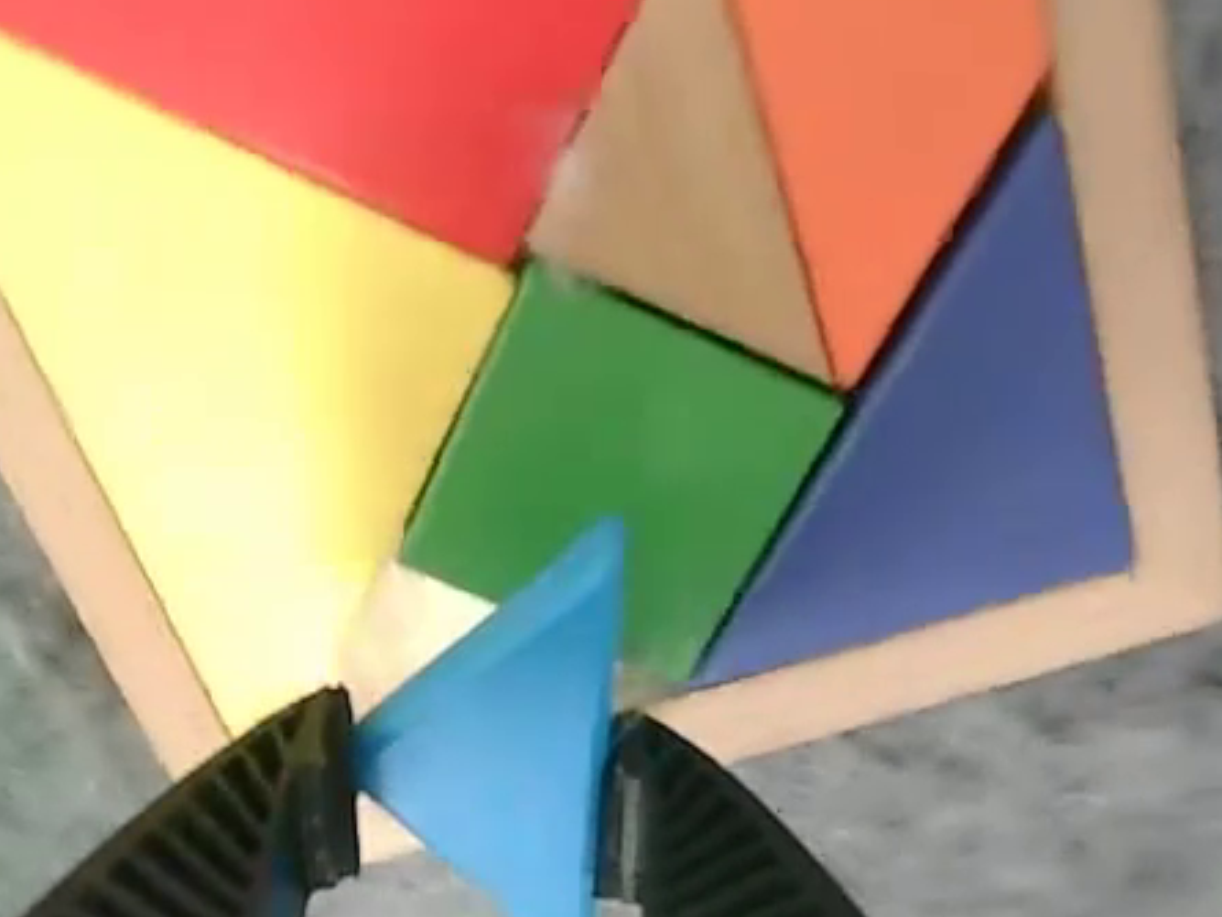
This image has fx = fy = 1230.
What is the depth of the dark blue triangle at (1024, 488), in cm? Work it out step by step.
True size: about 3.5 cm
Edges: (857, 393), (1129, 548)
Size in pixels = sqrt((1129 - 857)^2 + (548 - 393)^2) = 313 px
Distance = focal length * true size / size in pixels = 1230 * 3.5 / 313 = 13.8 cm
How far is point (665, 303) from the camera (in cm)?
13.1
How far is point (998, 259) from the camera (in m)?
0.126
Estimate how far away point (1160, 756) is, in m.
0.152
